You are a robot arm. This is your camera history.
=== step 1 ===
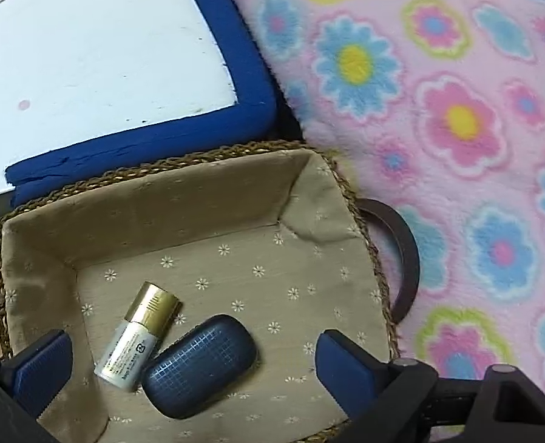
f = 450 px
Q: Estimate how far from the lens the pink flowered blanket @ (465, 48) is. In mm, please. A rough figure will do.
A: 280
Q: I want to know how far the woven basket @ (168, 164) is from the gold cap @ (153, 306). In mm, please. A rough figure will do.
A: 107
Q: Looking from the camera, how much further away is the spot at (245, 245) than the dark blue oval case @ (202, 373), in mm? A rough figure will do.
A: 58
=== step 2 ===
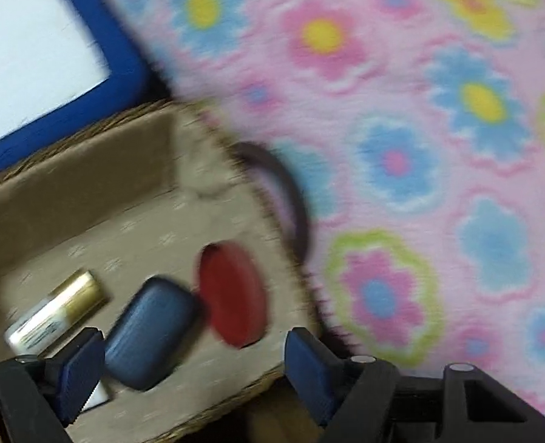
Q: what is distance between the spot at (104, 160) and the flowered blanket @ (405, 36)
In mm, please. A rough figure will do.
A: 204
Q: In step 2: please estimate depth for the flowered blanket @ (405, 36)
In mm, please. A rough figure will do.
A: 243
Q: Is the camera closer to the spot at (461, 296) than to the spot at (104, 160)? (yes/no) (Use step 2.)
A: Yes.
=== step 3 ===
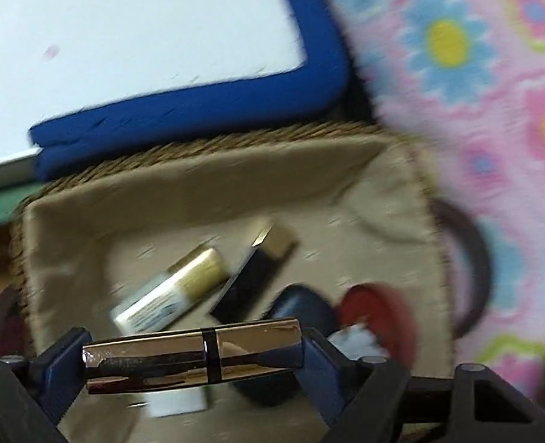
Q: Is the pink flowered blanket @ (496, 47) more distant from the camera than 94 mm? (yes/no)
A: Yes.
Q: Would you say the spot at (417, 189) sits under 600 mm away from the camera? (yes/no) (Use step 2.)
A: Yes.
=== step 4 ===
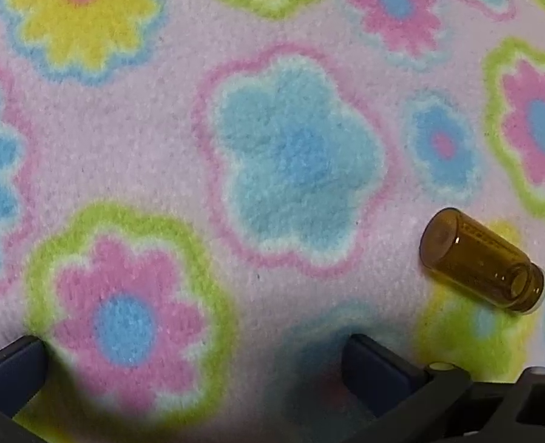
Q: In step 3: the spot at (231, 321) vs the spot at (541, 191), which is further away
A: spot at (231, 321)
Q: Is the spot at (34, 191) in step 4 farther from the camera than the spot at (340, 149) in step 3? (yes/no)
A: No.
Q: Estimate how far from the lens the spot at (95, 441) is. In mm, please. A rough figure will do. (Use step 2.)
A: 281
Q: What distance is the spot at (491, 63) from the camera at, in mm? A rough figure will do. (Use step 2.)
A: 244
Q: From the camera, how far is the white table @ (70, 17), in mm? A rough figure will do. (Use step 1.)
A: 353
